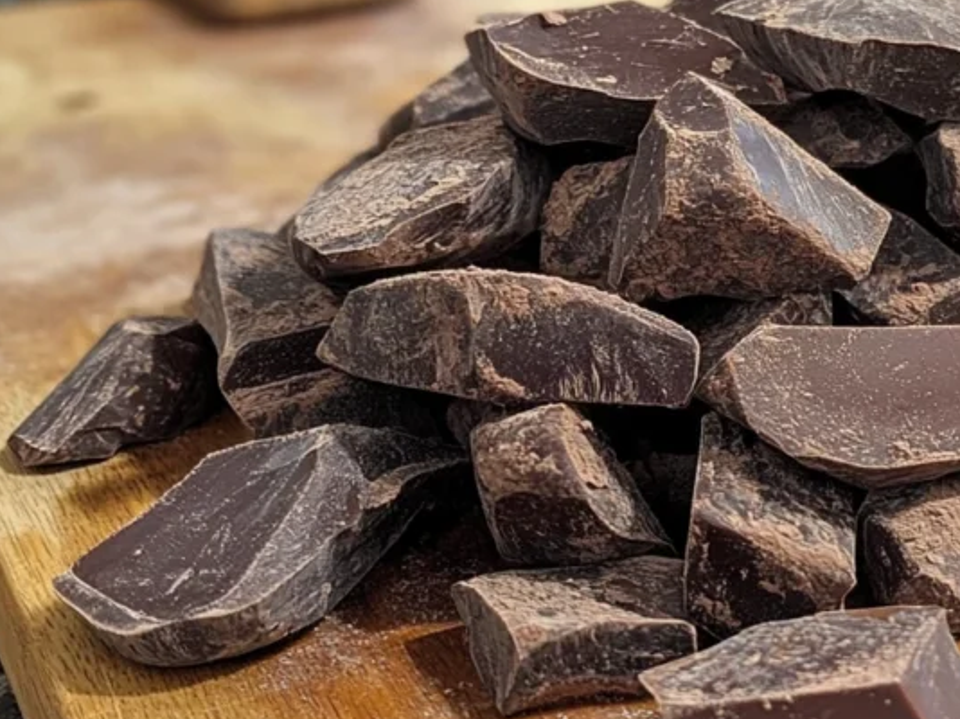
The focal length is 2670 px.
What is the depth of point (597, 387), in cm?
46.6
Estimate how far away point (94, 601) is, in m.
0.455
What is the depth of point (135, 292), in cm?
60.5
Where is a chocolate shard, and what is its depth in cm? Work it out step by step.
Pixel: (254, 543)
Opposite edges: (88, 621), (453, 448)
Apparent span = √((453 - 88)² + (621 - 448)²) = 404 px
Real span ≈ 7.0 cm
Depth = focal length · real span / apparent span = 2670 · 7.0 / 404 = 46.3 cm
